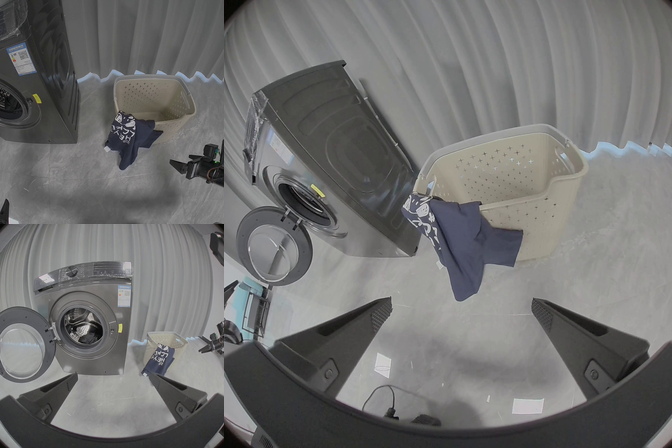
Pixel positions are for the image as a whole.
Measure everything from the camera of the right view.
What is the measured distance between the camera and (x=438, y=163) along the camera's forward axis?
473mm

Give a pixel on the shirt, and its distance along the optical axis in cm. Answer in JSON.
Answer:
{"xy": [463, 238], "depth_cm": 31.3}

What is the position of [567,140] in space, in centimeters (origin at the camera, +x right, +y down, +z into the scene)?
(26.7, -19.2, 25.5)

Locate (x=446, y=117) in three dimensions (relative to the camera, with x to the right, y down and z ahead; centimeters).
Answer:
(-1.3, -54.5, 68.2)

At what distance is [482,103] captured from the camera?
56.0 cm

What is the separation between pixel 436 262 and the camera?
64.3 centimetres

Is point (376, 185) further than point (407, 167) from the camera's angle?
No

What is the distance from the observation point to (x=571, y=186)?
0.709ft

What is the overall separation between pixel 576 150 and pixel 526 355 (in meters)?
0.545

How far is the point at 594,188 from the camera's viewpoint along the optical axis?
500 millimetres

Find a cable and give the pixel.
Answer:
(393, 402)

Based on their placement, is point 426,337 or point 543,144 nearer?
point 543,144

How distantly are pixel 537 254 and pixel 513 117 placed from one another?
621mm

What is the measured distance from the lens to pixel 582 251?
1.324 ft

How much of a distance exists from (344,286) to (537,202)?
1074 mm

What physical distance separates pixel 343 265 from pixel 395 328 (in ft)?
2.196

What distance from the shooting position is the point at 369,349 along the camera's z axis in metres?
0.509

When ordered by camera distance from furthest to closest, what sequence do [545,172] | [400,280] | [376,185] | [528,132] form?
[400,280] → [376,185] → [545,172] → [528,132]

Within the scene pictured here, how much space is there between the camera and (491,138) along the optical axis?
0.400m
